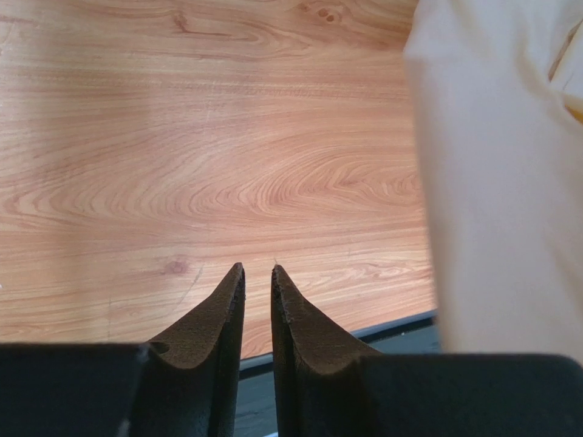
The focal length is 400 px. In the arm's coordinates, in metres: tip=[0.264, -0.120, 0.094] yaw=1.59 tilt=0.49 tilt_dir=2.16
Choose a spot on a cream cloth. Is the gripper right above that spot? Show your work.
Cream cloth: pixel (525, 65)
Spot straight below the gripper: (193, 170)
Offset right in the picture ≈ 0.232 m
Offset up in the picture ≈ 0.038 m
Picture right, in the arm's axes = (cos(yaw), sin(yaw)) = (cos(1.59), sin(1.59)) = (-0.019, 1.000)
Picture up, in the arm's axes = (-sin(yaw), cos(yaw)) = (-1.000, -0.019)
Move = offset right × picture right + offset up × picture up = 0.232 × (-0.019, 1.000) + 0.038 × (-1.000, -0.019) = (-0.042, 0.231) m
New position = tip + move = (0.264, -0.120) + (-0.042, 0.231) = (0.222, 0.111) m
Distance to move = √((-0.042)² + 0.231²) = 0.235 m
Lined up (within 0.02 m)? 0.235 ≥ 0.02, so no
